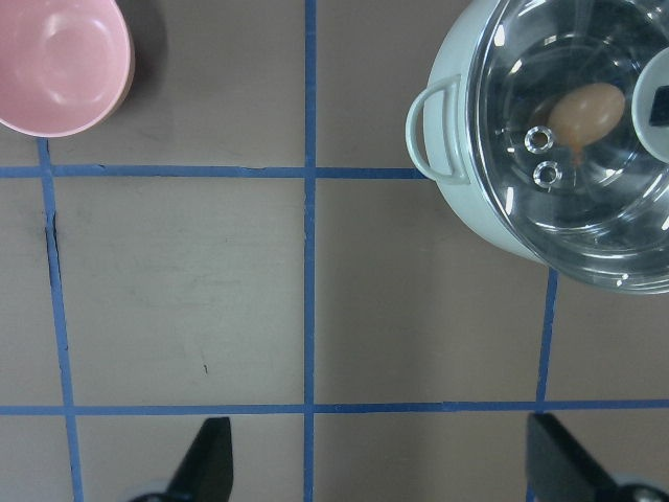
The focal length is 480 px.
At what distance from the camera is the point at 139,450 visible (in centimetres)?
49.5

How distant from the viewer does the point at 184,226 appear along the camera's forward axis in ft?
1.49

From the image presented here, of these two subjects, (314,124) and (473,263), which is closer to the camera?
(314,124)

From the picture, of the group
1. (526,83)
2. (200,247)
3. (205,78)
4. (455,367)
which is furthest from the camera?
(455,367)

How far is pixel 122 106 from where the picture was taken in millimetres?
430

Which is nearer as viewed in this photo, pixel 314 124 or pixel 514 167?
pixel 514 167

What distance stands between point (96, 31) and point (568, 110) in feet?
1.30

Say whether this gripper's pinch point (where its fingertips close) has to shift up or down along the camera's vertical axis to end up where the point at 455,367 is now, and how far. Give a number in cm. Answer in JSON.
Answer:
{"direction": "down", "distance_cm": 6.0}

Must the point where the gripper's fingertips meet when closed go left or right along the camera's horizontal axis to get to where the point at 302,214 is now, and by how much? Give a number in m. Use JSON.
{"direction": "left", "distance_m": 0.046}

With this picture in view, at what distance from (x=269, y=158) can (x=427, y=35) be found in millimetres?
178

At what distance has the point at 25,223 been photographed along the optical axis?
0.45 metres

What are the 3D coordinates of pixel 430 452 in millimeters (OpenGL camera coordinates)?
(96, -212, -507)

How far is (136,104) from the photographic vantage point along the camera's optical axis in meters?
0.43

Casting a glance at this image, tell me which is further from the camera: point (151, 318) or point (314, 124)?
point (151, 318)

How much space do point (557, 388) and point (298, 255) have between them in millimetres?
300

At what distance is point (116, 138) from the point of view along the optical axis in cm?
43.5

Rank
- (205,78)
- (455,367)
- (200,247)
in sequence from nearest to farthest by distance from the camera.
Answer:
1. (205,78)
2. (200,247)
3. (455,367)

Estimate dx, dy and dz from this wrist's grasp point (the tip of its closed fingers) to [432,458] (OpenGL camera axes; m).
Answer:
(0.086, -0.161, -0.348)

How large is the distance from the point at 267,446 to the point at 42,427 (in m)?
0.23

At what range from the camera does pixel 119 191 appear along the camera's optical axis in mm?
444

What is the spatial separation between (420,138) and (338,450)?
0.32m

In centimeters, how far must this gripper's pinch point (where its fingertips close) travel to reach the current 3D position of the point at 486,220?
22.7

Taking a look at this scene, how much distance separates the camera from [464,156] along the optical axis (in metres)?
0.32

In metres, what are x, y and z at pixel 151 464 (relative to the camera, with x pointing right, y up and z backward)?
(-0.194, -0.222, -0.499)

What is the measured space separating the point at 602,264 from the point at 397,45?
9.82 inches

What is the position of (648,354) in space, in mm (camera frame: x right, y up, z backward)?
(318, -106, -494)

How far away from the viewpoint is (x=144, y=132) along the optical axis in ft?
1.43
